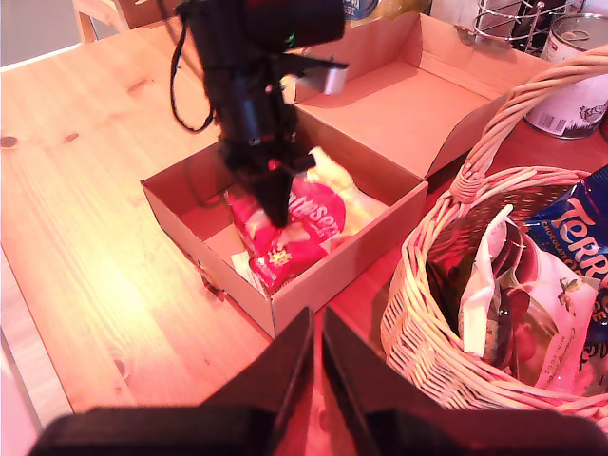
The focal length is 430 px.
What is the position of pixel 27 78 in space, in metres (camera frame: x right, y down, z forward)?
(-0.444, -0.239, 0.675)

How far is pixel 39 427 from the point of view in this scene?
0.330 m

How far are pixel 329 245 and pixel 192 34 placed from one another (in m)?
0.208

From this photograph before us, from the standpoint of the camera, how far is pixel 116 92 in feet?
2.110

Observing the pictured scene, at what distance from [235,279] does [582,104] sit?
0.466m

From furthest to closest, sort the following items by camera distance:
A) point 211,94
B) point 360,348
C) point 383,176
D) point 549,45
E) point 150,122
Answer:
point 150,122
point 549,45
point 383,176
point 211,94
point 360,348

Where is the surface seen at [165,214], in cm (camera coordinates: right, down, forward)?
(-13.4, -1.5, 39.8)

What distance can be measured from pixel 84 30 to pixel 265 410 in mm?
1566

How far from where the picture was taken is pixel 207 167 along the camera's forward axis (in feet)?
1.555

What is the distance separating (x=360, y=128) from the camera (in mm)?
482

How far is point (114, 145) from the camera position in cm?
55.8

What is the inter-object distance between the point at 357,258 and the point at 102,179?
0.329m

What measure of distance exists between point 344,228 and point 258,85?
0.158m

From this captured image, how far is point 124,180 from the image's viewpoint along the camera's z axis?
51.2 centimetres

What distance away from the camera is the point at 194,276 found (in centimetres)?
41.8

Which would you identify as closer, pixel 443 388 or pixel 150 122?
pixel 443 388

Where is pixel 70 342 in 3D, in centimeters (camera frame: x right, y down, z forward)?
(-20.8, 9.7, 37.6)

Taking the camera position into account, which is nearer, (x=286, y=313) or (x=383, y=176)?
(x=286, y=313)

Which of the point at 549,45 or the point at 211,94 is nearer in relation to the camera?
the point at 211,94

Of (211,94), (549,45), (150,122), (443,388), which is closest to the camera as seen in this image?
(443,388)

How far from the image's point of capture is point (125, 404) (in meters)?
0.339

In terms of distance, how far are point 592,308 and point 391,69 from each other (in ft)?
1.331

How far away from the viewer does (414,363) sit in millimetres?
275
